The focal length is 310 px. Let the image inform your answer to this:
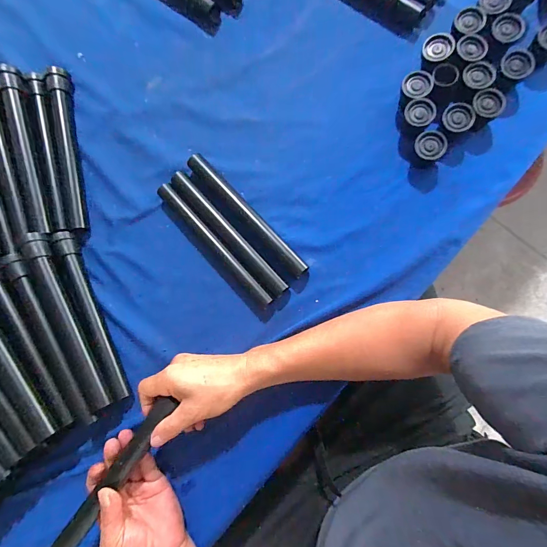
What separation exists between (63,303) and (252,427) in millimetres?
302

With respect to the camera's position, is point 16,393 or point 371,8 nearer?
point 16,393

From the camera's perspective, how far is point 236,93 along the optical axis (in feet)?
1.513

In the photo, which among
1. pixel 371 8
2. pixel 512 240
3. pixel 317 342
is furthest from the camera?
pixel 512 240

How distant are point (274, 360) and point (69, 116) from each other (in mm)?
470

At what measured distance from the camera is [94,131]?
1.540ft

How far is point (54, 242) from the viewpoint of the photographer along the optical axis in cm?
42.6

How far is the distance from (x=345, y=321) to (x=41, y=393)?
15.07 inches

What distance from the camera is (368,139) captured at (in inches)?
16.41

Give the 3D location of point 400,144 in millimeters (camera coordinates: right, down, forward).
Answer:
(165, -166, 403)

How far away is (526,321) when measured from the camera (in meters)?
0.258

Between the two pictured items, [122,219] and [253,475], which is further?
[122,219]

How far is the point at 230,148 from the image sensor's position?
1.474 feet

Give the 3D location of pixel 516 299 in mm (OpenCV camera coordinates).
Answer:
(789, 85, 998)

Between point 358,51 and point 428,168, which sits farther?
point 358,51

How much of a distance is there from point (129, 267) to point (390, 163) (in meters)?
0.384

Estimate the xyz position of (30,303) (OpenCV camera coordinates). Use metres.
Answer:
(-0.320, 0.040, 0.407)

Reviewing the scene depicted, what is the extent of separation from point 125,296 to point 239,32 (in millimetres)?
418

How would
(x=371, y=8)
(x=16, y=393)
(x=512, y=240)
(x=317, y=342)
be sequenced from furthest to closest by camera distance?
(x=512, y=240) > (x=371, y=8) > (x=16, y=393) > (x=317, y=342)

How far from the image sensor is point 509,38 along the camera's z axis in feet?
1.200

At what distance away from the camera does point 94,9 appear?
1.642ft

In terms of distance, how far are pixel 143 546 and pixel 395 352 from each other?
13.71 inches

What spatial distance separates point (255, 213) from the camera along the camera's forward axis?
40.8 cm
